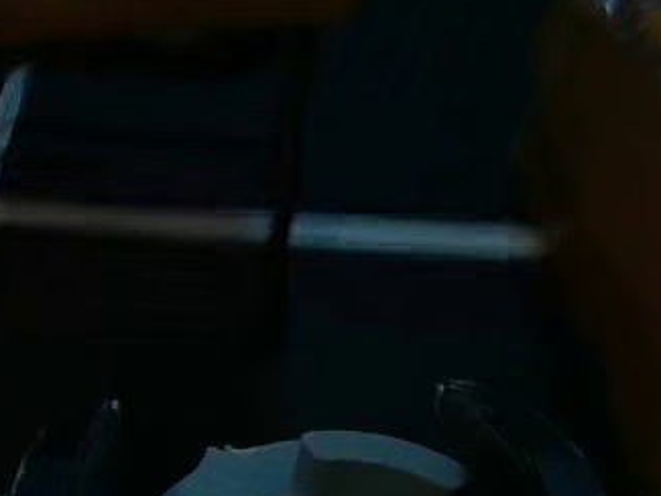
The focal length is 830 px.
Not the pixel distance, the real one: how far is pixel column 499, row 267 from pixel column 17, row 218? -> 570 mm
If I'm looking through this camera, how far away is pixel column 552, row 59? -> 903 mm
how far apart pixel column 92, row 303 and pixel column 322, row 13 -> 464 mm
Between pixel column 281, row 478 and pixel column 552, row 59, what's the distance? -> 869 mm
Compute the depth of pixel column 17, row 218 in camera coordinates. -> 965 mm
Work out how far pixel column 31, row 232 is from the camera's viewpoint. -> 955 mm
